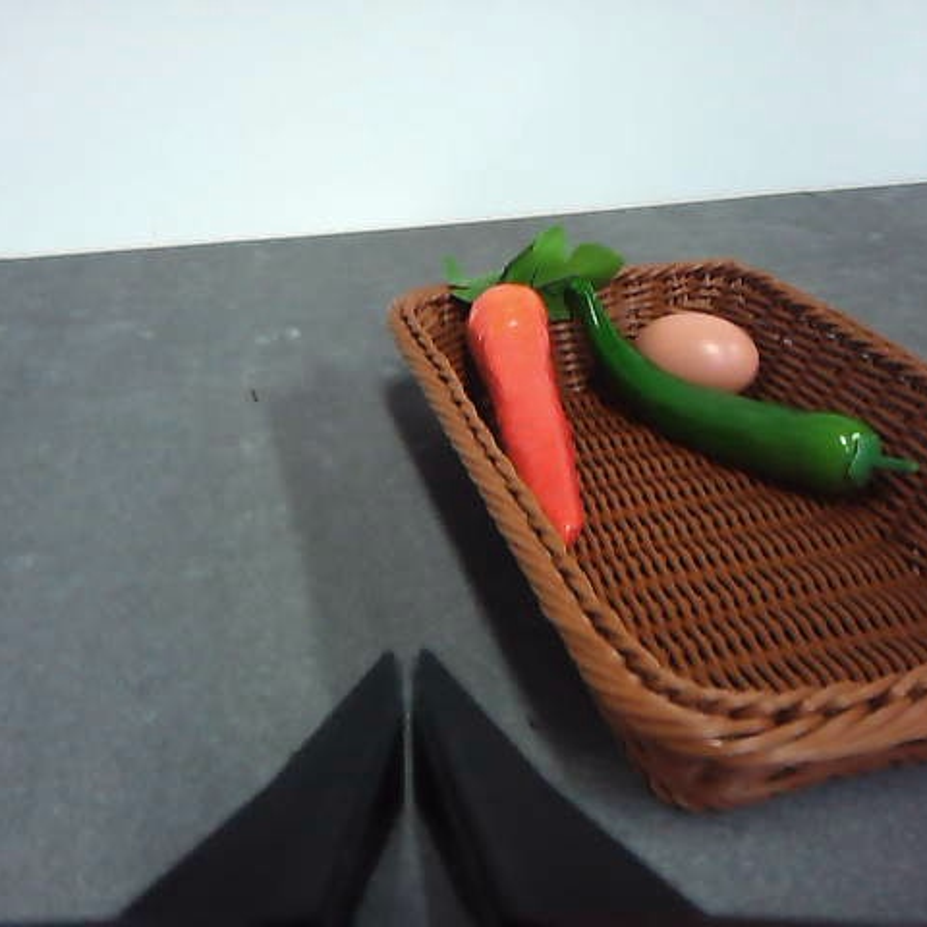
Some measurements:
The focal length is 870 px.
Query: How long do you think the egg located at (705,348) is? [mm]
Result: 55 mm.
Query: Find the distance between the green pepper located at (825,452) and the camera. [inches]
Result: 13.4 in.
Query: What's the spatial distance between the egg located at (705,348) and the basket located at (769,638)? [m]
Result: 0.162 m.
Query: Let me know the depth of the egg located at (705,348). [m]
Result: 0.411 m.
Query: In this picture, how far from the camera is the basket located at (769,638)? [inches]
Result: 11.6 in.
